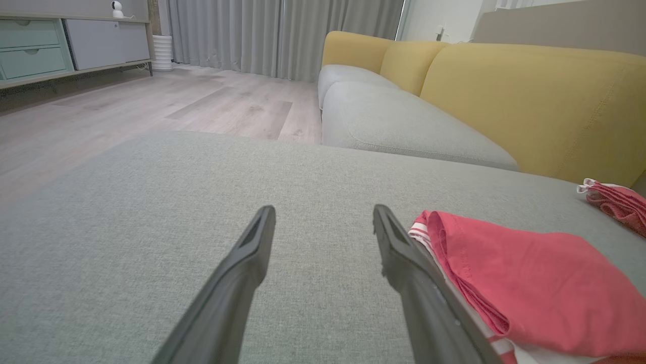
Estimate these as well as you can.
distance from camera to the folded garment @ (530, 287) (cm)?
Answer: roughly 19.9 cm
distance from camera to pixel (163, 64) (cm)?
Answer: roughly 273.2 cm
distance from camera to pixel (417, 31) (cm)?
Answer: roughly 256.0 cm
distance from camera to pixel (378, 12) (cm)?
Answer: roughly 315.6 cm
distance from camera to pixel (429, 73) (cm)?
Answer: roughly 152.9 cm
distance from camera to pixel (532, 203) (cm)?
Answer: roughly 38.1 cm
